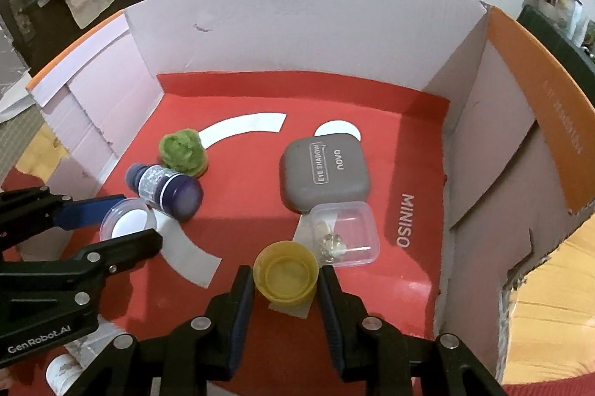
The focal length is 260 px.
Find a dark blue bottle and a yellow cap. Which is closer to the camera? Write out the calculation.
Dark blue bottle: at (176, 194), depth ≈ 13.8 cm
Yellow cap: at (285, 270), depth ≈ 11.7 cm
Comparison: 11.7 < 13.8
Closer to the camera: yellow cap
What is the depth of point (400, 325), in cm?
10.8
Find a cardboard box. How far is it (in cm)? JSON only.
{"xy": [489, 154], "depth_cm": 9.8}
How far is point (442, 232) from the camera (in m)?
0.131
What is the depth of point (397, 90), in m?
0.154
